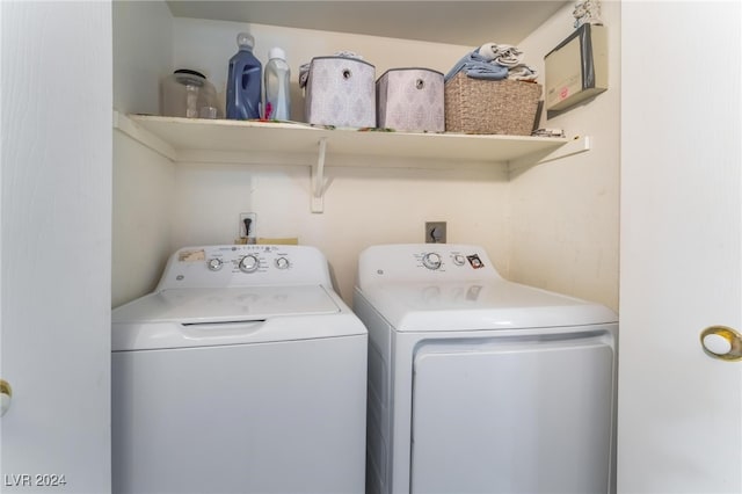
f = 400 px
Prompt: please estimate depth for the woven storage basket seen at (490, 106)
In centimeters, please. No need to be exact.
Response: 153 cm.

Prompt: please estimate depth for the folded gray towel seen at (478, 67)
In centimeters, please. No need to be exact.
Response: 150 cm.

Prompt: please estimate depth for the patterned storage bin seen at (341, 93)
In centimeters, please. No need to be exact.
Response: 144 cm.

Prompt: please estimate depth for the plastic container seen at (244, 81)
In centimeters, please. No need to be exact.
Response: 150 cm.

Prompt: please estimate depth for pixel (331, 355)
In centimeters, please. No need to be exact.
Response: 106 cm.

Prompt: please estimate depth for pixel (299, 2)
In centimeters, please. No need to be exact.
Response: 159 cm.

